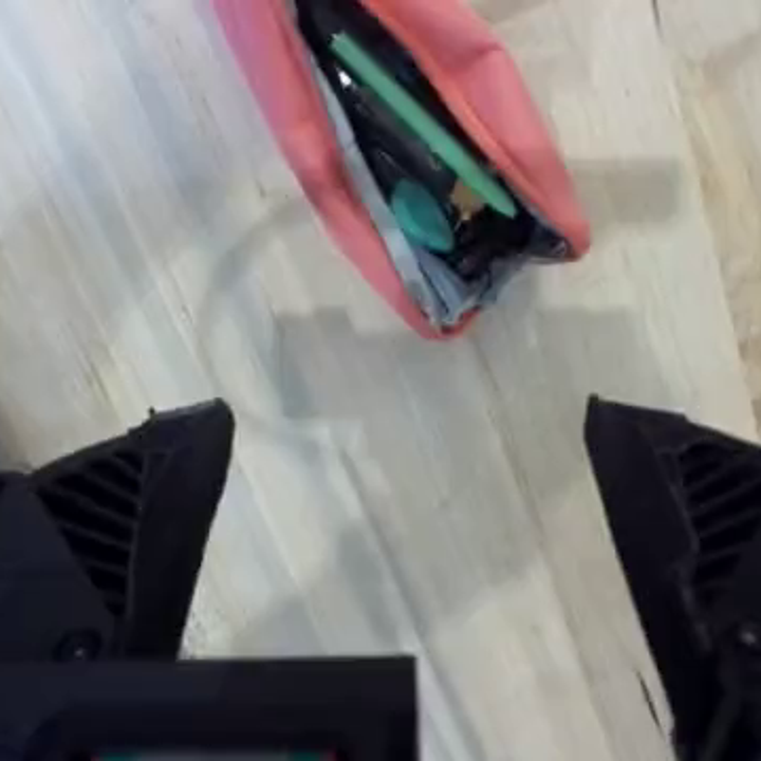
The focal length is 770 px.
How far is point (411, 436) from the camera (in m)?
0.435
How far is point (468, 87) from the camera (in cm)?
31.7
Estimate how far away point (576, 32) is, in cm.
37.1
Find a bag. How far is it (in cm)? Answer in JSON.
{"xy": [387, 87], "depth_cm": 34.6}
